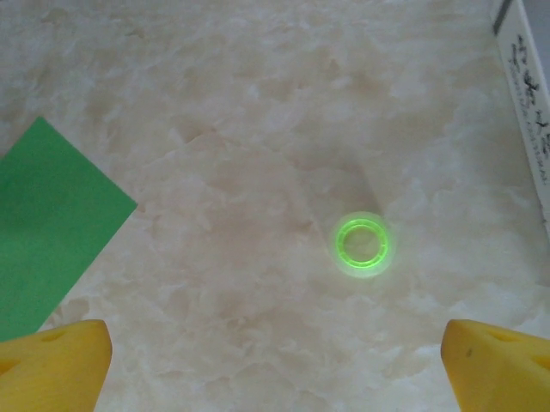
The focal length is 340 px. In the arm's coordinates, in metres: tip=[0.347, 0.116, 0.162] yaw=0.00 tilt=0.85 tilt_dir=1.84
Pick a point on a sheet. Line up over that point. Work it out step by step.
Sheet: at (47, 224)
Spot straight below the gripper: (341, 335)
Gap right in the image ≈ -0.281 m
Gap up in the image ≈ 0.105 m
Image right, in the arm's axes = (cos(yaw), sin(yaw)) = (cos(0.00), sin(0.00)) = (1.000, 0.000)
Image up, in the arm's axes = (-sin(yaw), cos(yaw)) = (0.000, 1.000)
Move = gap right × image right + gap up × image up = -0.281 × (1.000, 0.000) + 0.105 × (0.000, 1.000) = (-0.281, 0.105) m
Target = tip + move = (0.347, 0.116) + (-0.281, 0.105) = (0.066, 0.221) m
Distance to move = √((-0.281)² + 0.105²) = 0.300 m
Lined up before moving (within 0.02 m)? 0.300 ≥ 0.02, so no
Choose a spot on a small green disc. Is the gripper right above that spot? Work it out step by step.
Small green disc: at (362, 242)
Spot straight below the gripper: (341, 335)
Gap right in the image ≈ 0.020 m
Gap up in the image ≈ 0.062 m
Image right, in the arm's axes = (cos(yaw), sin(yaw)) = (cos(0.00), sin(0.00)) = (1.000, 0.000)
Image up, in the arm's axes = (-sin(yaw), cos(yaw)) = (0.000, 1.000)
Move = gap right × image right + gap up × image up = 0.020 × (1.000, 0.000) + 0.062 × (0.000, 1.000) = (0.020, 0.062) m
Target = tip + move = (0.347, 0.116) + (0.020, 0.062) = (0.367, 0.178) m
Distance to move = √(0.020² + 0.062²) = 0.065 m
Lined up (within 0.02 m)? 0.065 ≥ 0.02, so no
